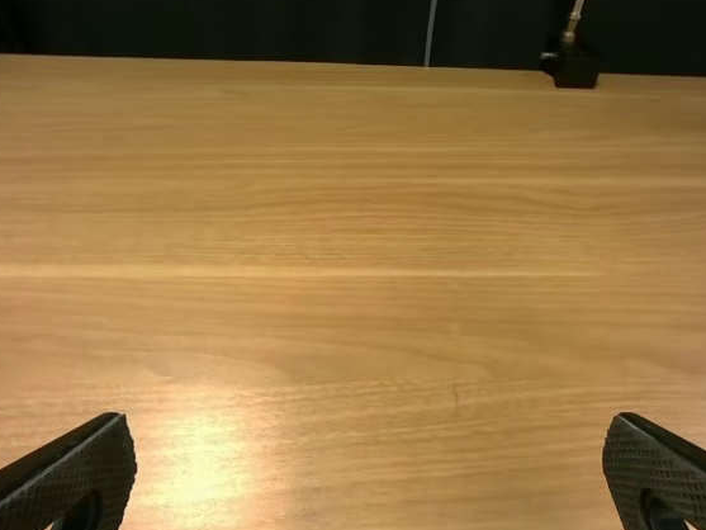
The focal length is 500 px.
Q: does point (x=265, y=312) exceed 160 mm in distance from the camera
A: Yes
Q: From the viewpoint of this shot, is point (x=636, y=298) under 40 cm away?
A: Yes
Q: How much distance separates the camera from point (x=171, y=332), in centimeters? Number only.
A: 27.0
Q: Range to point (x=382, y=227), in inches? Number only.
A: 13.7
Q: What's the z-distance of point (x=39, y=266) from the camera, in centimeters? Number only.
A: 30.4
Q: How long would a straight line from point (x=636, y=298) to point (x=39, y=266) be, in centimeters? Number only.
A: 36.9
